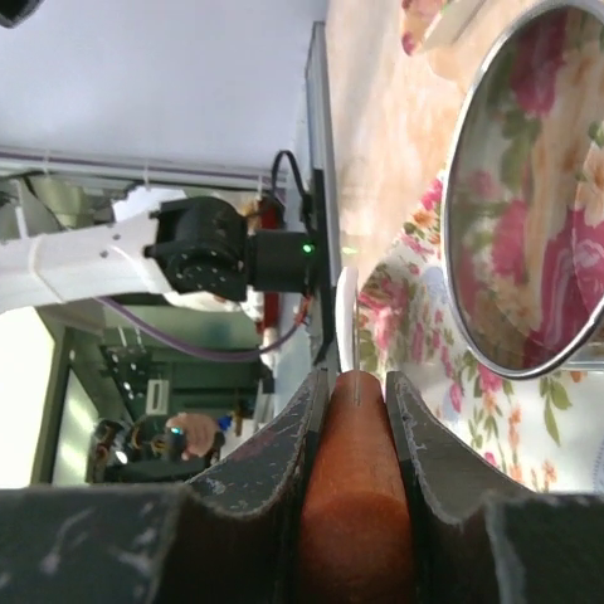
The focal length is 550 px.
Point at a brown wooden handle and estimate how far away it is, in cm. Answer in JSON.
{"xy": [355, 541], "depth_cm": 6.9}
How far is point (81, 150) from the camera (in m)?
0.79
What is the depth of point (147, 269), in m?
0.48
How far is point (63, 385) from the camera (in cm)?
432.9
